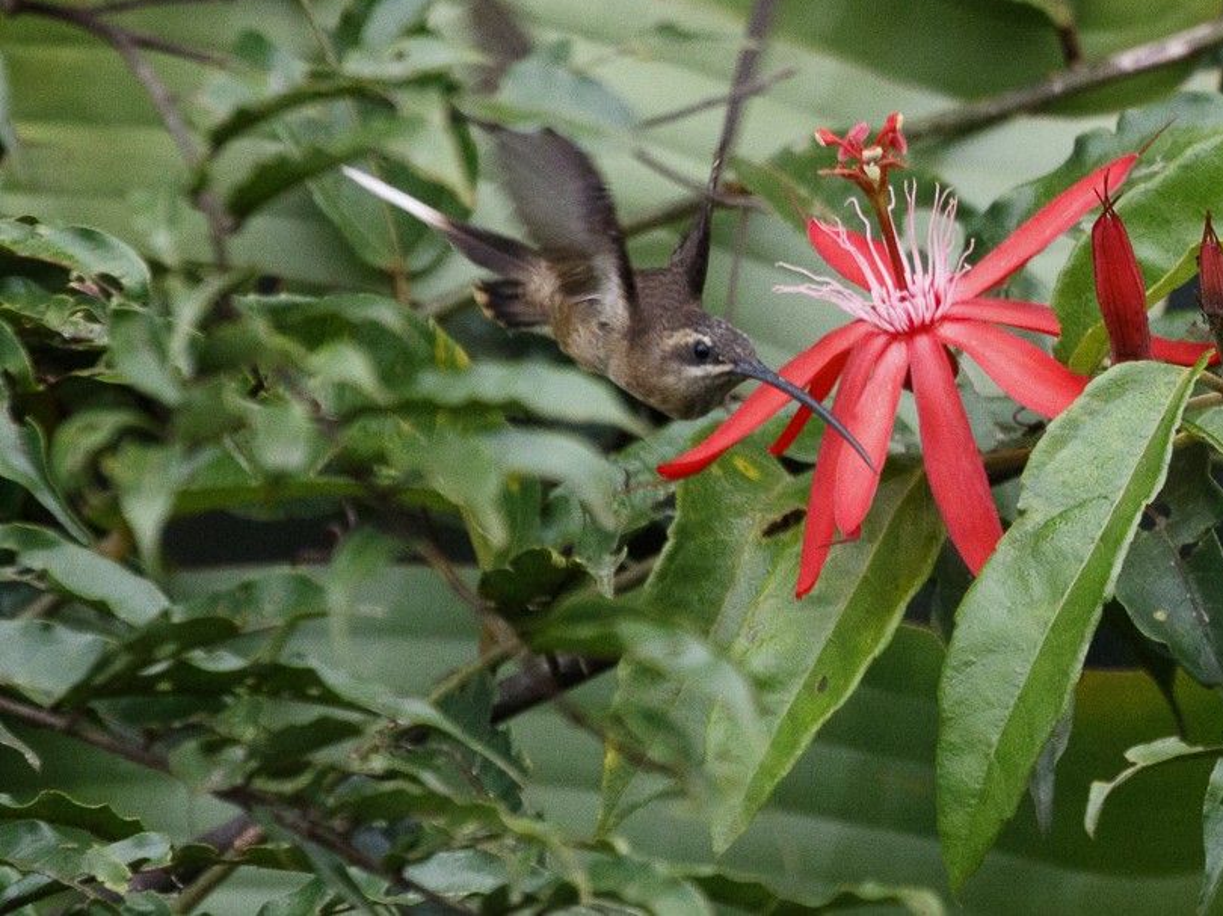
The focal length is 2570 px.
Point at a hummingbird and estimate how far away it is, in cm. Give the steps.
Position in the image: (598, 267)
Edge pixels: (489, 129), (868, 465)
Span in pixels = √((868 − 489)² + (465 − 129)²) = 506 px
Physical span ≈ 11.8 cm
Distance = focal length × physical span ÷ span in pixels = 2570 × 11.8 ÷ 506 = 59.9 cm
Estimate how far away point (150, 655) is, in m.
0.445
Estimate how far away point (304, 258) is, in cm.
67.6
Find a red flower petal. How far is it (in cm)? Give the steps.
Position in the image: (951, 453)
Edge pixels: (920, 337), (980, 568)
Span in pixels = √((980 − 920)² + (568 − 337)²) = 239 px
Physical span ≈ 4.6 cm
Distance = focal length × physical span ÷ span in pixels = 2570 × 4.6 ÷ 239 = 49.5 cm
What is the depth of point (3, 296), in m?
0.520
